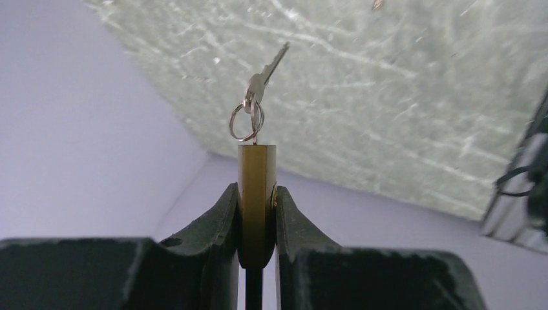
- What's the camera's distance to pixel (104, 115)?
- 60.8cm.
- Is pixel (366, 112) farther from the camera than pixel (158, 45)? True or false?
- False.
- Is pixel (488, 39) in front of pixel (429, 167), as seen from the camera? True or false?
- True.
